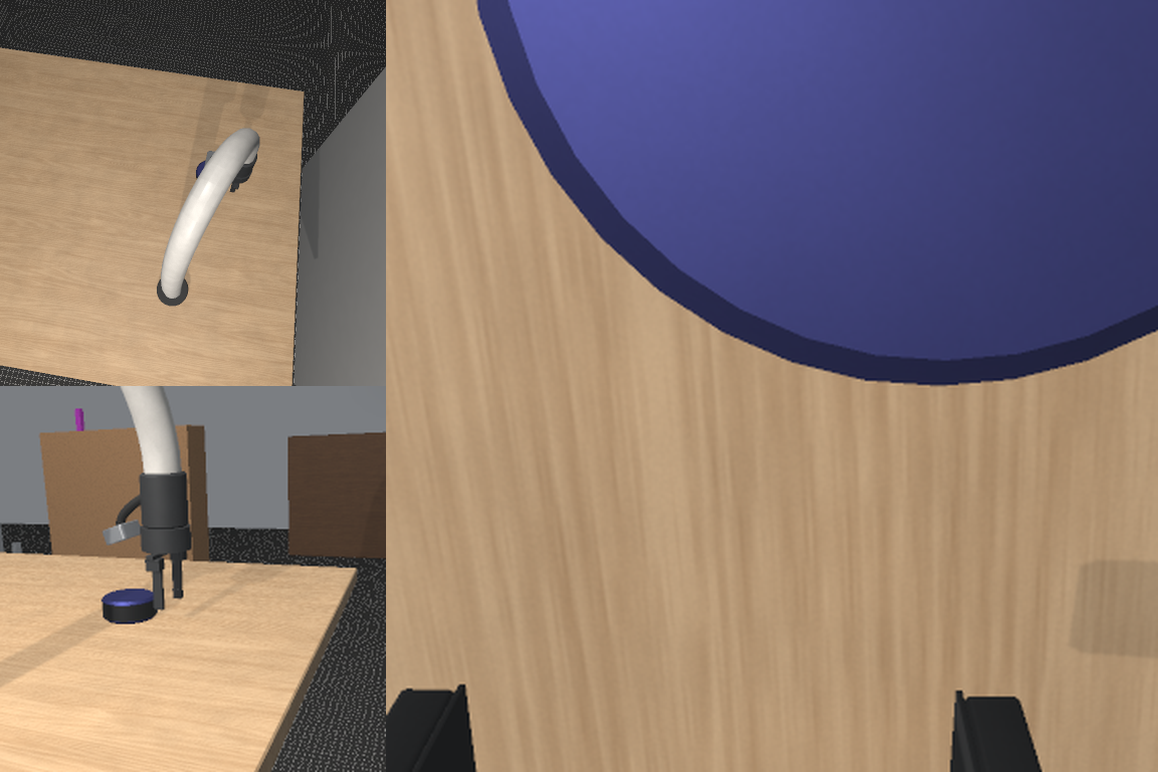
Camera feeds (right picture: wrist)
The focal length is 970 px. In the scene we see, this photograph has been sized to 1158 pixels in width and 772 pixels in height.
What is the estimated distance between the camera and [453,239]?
0.12 m

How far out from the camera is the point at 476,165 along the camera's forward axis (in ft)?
0.40

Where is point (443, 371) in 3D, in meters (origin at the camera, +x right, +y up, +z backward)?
(-0.044, 0.002, -0.131)

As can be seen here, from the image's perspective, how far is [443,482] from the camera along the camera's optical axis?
13.7 centimetres

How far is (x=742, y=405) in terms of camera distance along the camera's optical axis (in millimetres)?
131

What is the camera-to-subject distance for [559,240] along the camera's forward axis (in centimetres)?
12.4

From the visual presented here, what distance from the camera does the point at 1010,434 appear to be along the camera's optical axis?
0.13 metres

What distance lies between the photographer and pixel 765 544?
0.453 ft

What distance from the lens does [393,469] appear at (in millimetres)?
136

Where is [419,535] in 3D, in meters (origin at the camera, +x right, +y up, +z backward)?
(-0.050, -0.021, -0.140)

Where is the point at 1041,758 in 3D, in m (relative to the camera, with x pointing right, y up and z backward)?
(0.041, -0.057, -0.149)

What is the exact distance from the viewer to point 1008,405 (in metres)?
0.13
